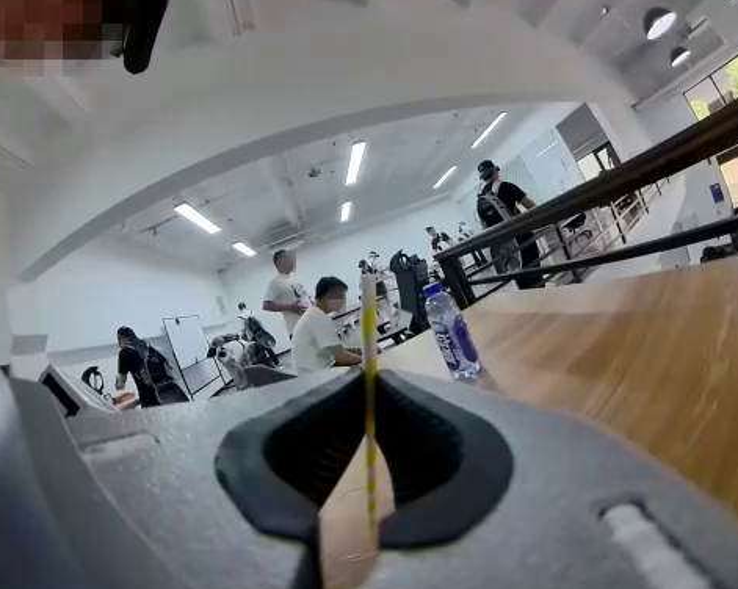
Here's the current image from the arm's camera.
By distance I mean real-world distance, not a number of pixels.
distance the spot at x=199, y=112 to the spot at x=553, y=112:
558.7 centimetres
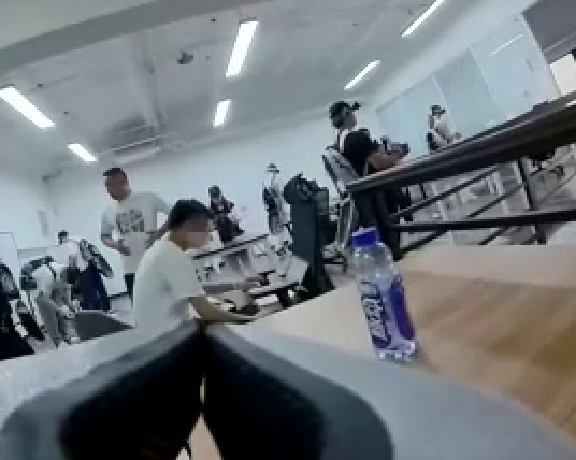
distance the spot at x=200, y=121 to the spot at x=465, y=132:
440.4 centimetres
